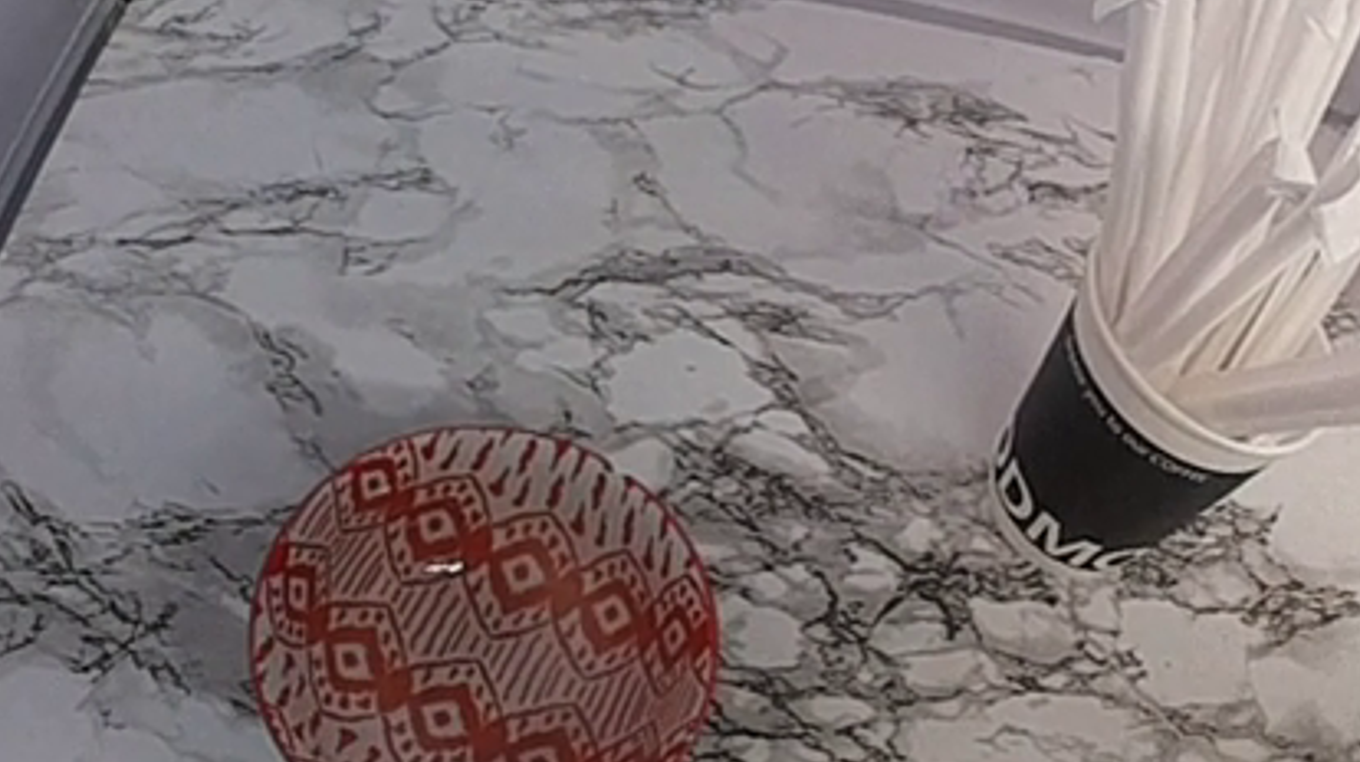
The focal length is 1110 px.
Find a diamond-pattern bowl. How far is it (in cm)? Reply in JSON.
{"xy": [484, 638], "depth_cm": 31.5}
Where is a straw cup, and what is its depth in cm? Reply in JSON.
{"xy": [1134, 471], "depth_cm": 29.8}
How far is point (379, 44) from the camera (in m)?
0.47
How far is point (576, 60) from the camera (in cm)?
48.1
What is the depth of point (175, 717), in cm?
29.6
